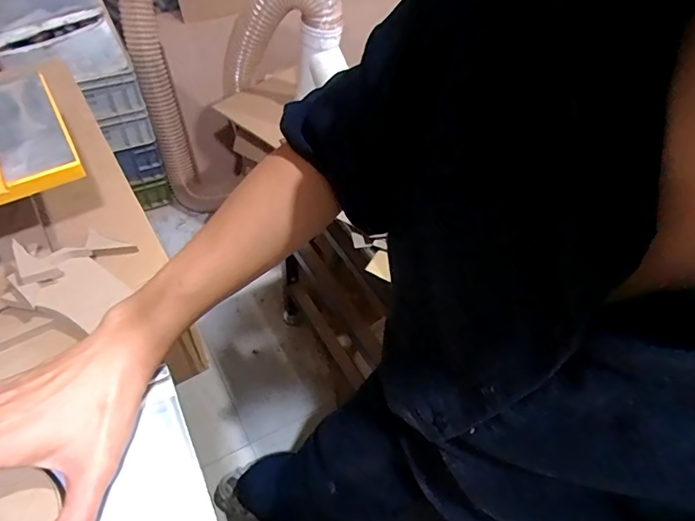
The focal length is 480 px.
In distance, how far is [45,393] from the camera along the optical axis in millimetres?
271

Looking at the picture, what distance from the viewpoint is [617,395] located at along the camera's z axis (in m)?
0.226

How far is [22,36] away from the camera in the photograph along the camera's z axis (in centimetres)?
127.4

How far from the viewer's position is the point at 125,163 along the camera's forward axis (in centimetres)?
167.2

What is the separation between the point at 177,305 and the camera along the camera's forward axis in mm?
317

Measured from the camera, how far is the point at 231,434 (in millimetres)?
1338

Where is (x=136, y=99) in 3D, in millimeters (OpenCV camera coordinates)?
(-699, -530, 1563)

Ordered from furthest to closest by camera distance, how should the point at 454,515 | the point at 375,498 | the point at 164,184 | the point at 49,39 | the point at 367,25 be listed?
the point at 367,25, the point at 164,184, the point at 49,39, the point at 375,498, the point at 454,515

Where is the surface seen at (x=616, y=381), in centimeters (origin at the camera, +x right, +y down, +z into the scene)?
(12.3, 5.6, 22.4)

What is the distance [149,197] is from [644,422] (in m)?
1.842

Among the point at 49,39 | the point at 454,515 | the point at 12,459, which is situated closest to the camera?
the point at 12,459

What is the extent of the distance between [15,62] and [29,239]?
1012 millimetres

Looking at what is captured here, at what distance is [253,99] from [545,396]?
146.2 cm

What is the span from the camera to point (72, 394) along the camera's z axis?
0.274 m

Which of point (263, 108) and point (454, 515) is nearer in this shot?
point (454, 515)

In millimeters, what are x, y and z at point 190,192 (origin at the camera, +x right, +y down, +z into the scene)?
(-609, -262, 1826)

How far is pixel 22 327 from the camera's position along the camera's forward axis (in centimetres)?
51.6

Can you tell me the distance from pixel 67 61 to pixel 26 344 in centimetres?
113.6

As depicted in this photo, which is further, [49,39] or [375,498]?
[49,39]

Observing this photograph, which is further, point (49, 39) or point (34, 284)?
point (49, 39)

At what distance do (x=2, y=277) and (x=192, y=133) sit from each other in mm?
1316

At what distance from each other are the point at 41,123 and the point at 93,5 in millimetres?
1019

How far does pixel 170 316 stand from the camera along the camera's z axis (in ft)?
1.027
